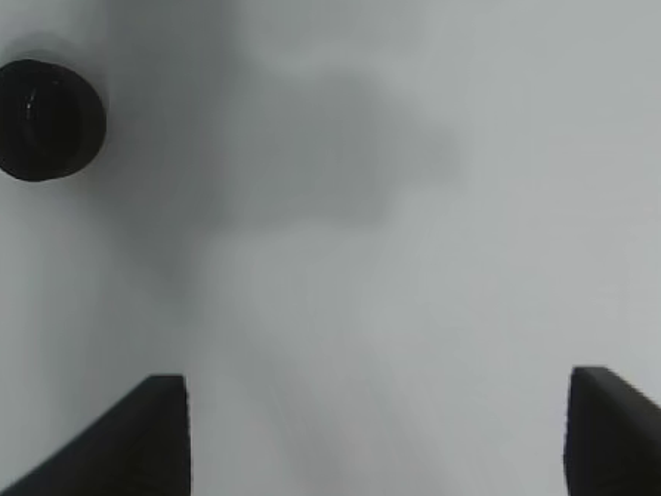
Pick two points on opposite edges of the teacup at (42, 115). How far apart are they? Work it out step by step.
Real size ≈ 5.0 cm
Endpoints: (42, 61), (42, 181)
Size in the image = 181 − 61 = 120 px
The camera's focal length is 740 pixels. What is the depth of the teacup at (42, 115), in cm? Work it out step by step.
Depth = focal length × real size / size in the image = 740 × 5.0 / 120 = 30.8 cm
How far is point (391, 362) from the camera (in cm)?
32.5
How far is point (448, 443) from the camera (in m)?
0.324
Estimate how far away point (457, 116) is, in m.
0.307
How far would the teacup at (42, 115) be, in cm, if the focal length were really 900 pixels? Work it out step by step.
Depth = focal length × real size / size in the image = 900 × 5.0 / 120 = 37.5 cm
